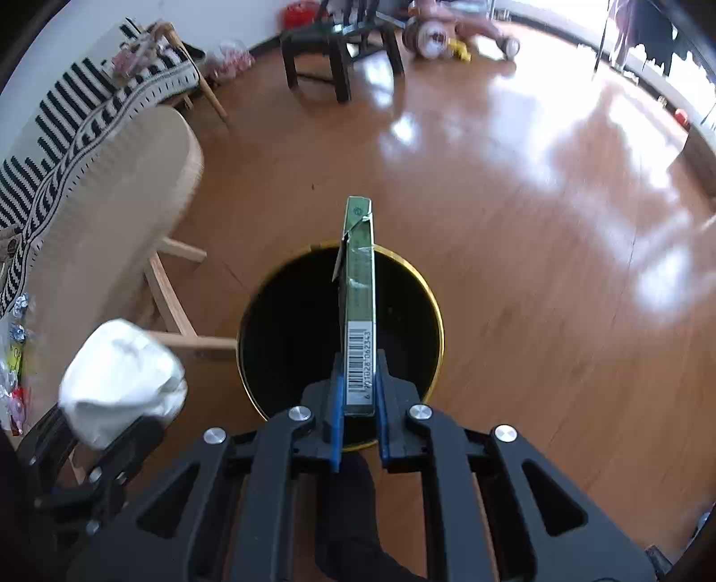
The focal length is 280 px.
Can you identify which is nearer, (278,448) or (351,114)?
(278,448)

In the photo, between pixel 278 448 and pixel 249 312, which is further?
pixel 249 312

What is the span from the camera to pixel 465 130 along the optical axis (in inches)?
28.58

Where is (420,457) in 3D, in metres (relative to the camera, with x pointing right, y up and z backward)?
(0.018, -0.047, -0.068)

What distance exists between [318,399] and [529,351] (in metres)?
0.550

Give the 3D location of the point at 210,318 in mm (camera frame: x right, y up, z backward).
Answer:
(-392, -67, -647)

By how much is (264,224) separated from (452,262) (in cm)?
50.2

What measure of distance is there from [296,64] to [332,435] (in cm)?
174.3

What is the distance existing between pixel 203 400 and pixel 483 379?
644mm

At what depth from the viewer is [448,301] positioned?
0.558 m

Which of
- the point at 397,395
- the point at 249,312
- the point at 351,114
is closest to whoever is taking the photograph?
the point at 397,395

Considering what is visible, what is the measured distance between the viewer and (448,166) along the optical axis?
0.680 meters

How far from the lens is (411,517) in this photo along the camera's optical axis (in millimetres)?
415

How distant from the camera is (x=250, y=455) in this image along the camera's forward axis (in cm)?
6.7

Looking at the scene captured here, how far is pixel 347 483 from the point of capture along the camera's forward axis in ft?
1.292

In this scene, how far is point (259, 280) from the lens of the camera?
25.90 inches

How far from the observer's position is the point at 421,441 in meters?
0.074
